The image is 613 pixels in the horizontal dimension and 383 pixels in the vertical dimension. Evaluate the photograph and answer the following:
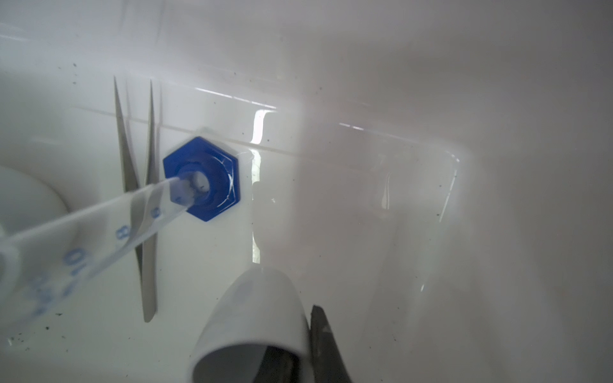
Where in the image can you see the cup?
(255, 308)

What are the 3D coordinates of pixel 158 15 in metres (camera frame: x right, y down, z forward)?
(-0.067, -0.080, 0.103)

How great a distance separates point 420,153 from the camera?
12.2cm

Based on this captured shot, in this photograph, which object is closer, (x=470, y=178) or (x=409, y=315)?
(x=470, y=178)

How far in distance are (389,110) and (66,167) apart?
180 millimetres

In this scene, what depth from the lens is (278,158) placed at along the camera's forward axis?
12.2cm

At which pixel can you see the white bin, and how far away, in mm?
(397, 199), 129 mm

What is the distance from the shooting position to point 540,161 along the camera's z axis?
125 millimetres

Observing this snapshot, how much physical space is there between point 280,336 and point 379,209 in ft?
0.284

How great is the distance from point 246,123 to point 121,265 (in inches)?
4.48

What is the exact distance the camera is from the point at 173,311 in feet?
0.470

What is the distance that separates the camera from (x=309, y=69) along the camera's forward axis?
111 millimetres

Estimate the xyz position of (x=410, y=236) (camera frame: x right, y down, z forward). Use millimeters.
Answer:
(70, 26, 135)

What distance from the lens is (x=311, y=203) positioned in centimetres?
12.9

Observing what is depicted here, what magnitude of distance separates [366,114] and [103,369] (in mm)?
236

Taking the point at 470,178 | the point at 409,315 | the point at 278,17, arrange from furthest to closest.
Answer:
the point at 409,315 > the point at 470,178 > the point at 278,17

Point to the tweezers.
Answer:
(147, 281)

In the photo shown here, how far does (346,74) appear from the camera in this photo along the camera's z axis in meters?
0.112

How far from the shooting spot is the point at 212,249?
0.438 ft

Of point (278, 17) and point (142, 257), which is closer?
point (278, 17)
